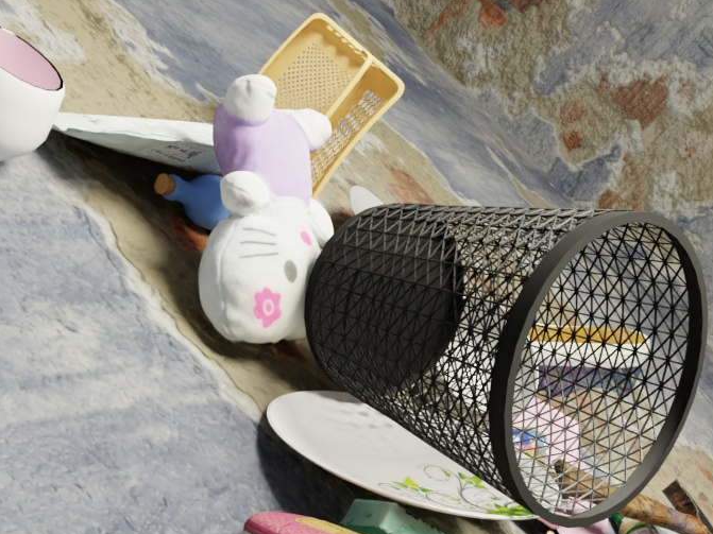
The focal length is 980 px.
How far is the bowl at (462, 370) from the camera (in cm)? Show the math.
Edges: (487, 332), (441, 413)
Real size ≈ 9.4 cm
Size in pixels = √((487 − 441)² + (413 − 332)²) = 93 px
Depth = focal length × real size / size in pixels = 980 × 9.4 / 93 = 99.1 cm
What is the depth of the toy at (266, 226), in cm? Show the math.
Edges: (271, 80), (243, 344)
Real size ≈ 21.2 cm
Size in pixels = √((271 − 243)² + (344 − 80)²) = 265 px
Depth = focal length × real size / size in pixels = 980 × 21.2 / 265 = 78.4 cm
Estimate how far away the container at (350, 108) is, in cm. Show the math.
Edges: (402, 83), (312, 192)
Real size ≈ 15.2 cm
Size in pixels = √((402 − 312)² + (192 − 83)²) = 141 px
Depth = focal length × real size / size in pixels = 980 × 15.2 / 141 = 105.6 cm
